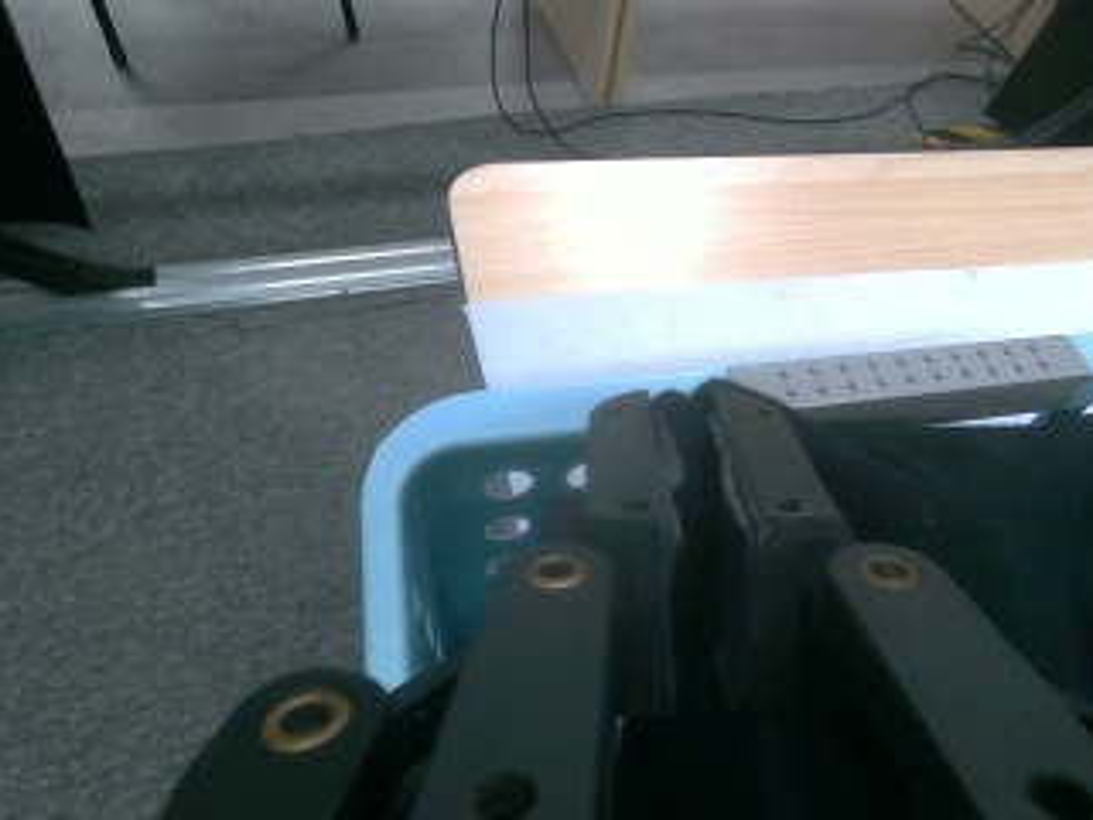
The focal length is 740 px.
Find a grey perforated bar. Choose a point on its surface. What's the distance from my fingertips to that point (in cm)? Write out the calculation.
Where the fingertips would meet: pixel (677, 452), depth ≈ 11.2 cm
Grey perforated bar: pixel (958, 384), depth ≈ 13.7 cm
Ahead = object depth − fingertip depth = 13.7 − 11.2 = 2.5 cm
Right of the fingertips ≈ 5.5 cm
Down from the fingertips ≈ -1.1 cm
Total distance = √(ahead² + right² + down²) = √(2.5² + 5.5² + (-1.1)²) = 6.1 cm
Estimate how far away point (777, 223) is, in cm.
33.0
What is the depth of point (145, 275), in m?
1.02
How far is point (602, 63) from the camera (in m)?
1.40
